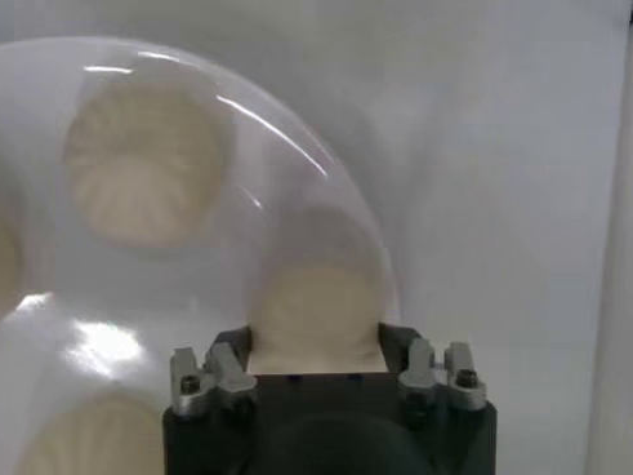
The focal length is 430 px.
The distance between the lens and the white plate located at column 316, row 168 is 27 cm.
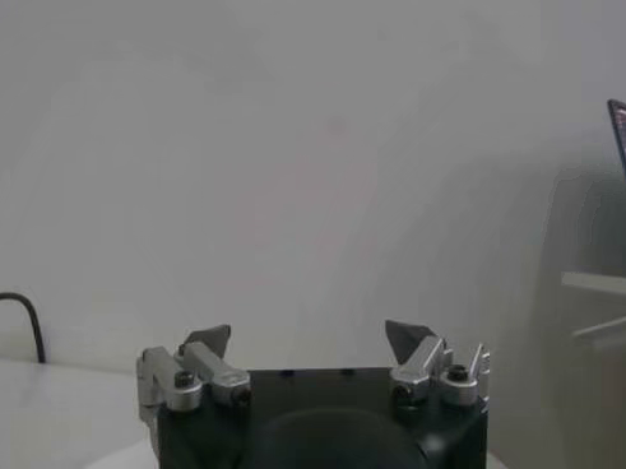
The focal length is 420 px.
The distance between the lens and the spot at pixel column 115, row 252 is 50 cm.
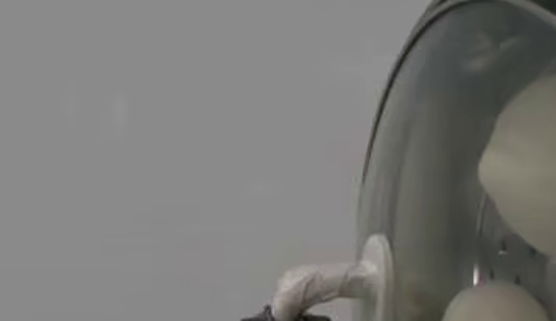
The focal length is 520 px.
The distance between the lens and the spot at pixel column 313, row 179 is 58 cm.
